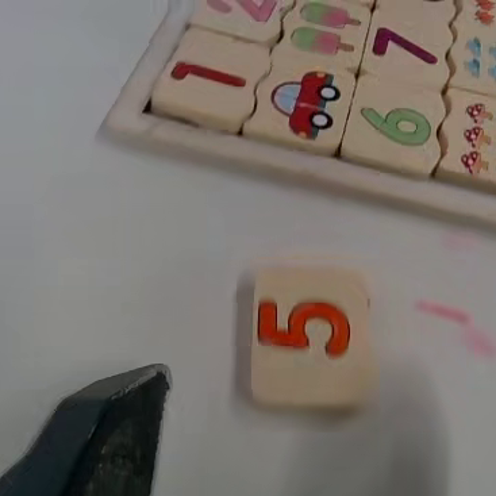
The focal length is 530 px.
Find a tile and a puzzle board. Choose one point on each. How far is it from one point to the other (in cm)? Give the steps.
Tile: pixel (391, 134), depth: about 15.4 cm
Puzzle board: pixel (408, 104), depth: about 16.1 cm
Offset across the image: about 1.3 cm
Depth offset = 16.1 - 15.4 = 0.7 cm
Distance = sqrt(offset across the image^2 + depth offset^2) = sqrt(1.3^2 + 0.7^2) = 1.5 cm
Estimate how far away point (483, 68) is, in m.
0.174
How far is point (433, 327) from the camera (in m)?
0.130
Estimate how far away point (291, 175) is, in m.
0.146
